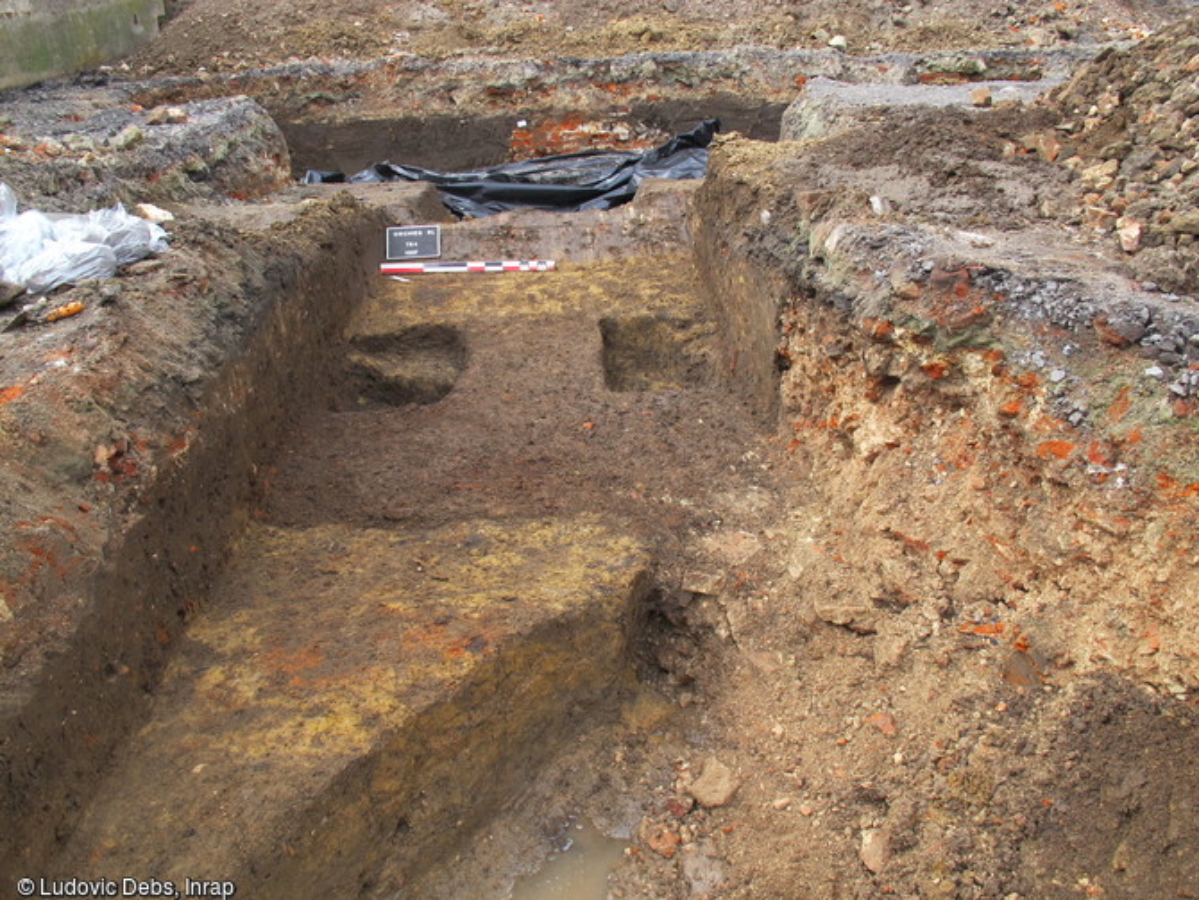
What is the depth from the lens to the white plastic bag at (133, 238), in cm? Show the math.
Opposite edges: (101, 243), (158, 222)
Real size parallel to the image plane ≈ 29.5 cm
Apparent size = √((158 - 101)² + (243 - 222)²) = 61 px
Focal length ≈ 790 px
Distance = focal length · real size / apparent size = 790 · 29.5 / 61 = 382.0 cm
